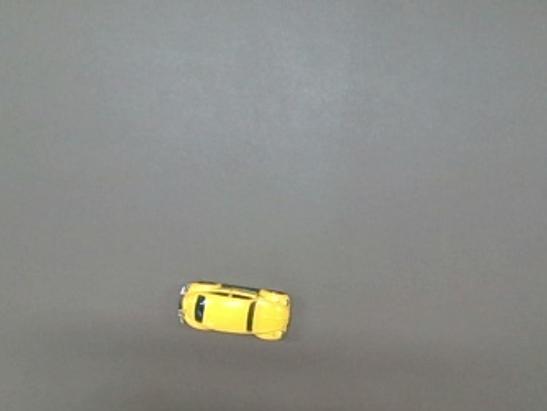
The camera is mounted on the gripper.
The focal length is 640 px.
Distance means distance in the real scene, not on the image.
measured distance the spot at <103, 264> to the spot at <100, 53>: 8 inches
the spot at <100, 53> distance to camera: 25 inches
lens-to-spot at <333, 380> distance: 25 inches
the spot at <141, 7> camera depth: 25 inches
the spot at <103, 264> depth from viewpoint: 25 inches
depth reading for the spot at <352, 167>: 25 inches
the spot at <257, 182> camera depth: 25 inches
Euclidean the spot at <352, 167>–the spot at <257, 182>: 4 inches
